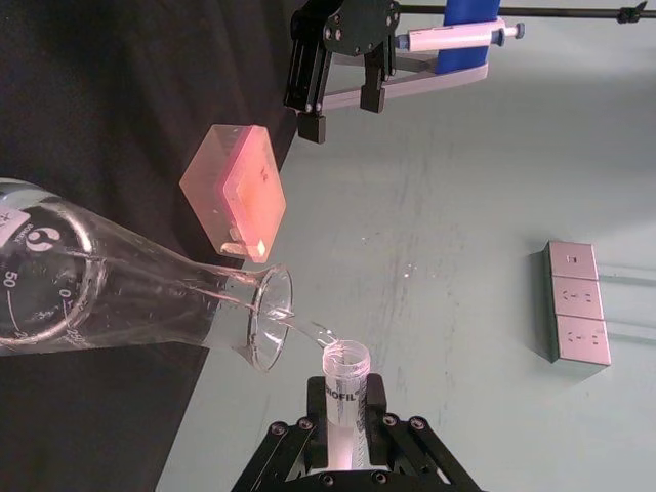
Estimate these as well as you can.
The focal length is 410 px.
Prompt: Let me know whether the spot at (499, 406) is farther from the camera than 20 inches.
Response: Yes.

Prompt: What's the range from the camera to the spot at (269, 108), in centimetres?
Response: 50.9 centimetres.

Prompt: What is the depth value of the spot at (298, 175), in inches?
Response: 41.2 inches.

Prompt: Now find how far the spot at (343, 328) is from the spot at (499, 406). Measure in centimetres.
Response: 31.2 centimetres.

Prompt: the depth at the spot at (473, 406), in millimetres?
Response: 709 millimetres.

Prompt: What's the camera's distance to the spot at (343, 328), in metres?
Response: 0.811 metres.

